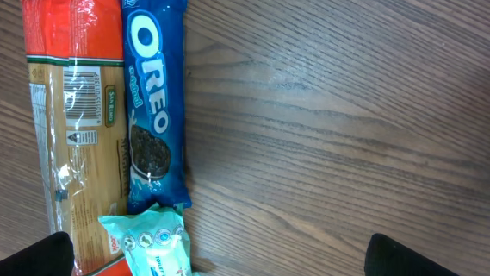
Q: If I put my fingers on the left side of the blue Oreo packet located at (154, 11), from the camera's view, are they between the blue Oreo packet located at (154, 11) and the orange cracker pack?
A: yes
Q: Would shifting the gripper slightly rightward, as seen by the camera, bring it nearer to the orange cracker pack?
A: no
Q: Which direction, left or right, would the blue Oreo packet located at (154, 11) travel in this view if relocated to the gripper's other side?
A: right
